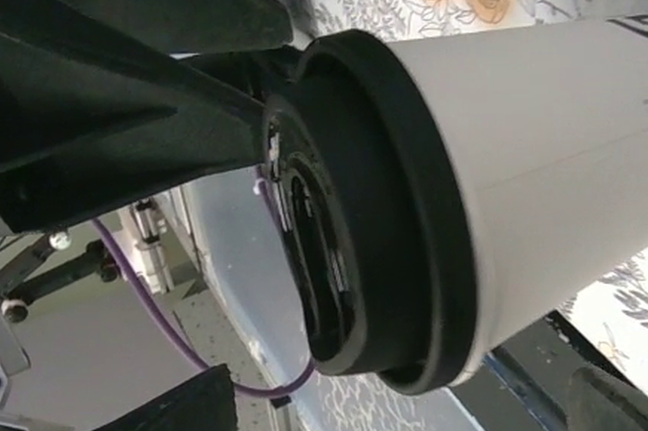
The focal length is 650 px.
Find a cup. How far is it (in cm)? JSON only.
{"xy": [492, 158], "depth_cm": 12.9}
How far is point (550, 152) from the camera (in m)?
0.137
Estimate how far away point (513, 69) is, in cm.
14.2
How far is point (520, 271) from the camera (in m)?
0.136
